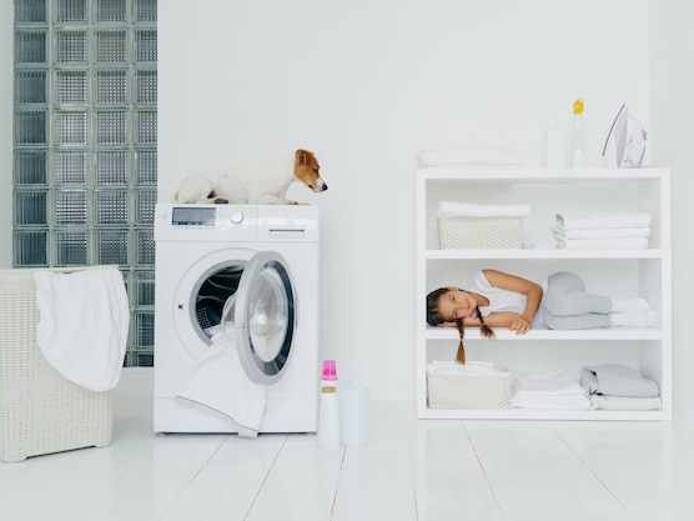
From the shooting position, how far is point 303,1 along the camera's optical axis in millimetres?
3226

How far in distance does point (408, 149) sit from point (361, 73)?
1.29 feet

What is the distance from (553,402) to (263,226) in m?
1.26

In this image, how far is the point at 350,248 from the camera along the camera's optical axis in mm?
3182

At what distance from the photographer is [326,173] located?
3.19 metres

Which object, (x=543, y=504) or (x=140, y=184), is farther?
(x=140, y=184)

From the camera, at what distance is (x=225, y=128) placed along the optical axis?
322cm

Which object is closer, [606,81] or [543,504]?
[543,504]

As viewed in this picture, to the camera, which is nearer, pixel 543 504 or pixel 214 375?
pixel 543 504

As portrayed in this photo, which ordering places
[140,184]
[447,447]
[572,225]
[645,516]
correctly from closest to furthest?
[645,516]
[447,447]
[572,225]
[140,184]

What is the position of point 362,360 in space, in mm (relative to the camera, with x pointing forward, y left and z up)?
(3171, -67, -430)

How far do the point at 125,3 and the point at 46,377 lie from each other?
2024mm

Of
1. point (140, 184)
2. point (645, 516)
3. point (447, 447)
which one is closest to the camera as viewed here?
point (645, 516)

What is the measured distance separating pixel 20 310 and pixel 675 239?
92.0 inches

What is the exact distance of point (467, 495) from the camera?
5.99 feet

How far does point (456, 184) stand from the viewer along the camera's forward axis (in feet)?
10.1

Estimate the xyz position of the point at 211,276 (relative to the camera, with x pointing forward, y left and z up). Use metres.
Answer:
(2.56, 0.47, -0.06)

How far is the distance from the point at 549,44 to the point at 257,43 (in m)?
1.27

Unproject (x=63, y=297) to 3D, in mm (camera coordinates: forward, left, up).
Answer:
(2251, 863, -114)

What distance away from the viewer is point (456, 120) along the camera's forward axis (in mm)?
3174

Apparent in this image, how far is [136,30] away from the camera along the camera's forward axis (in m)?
3.52

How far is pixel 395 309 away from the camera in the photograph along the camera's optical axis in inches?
125

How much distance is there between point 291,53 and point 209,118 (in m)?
0.46
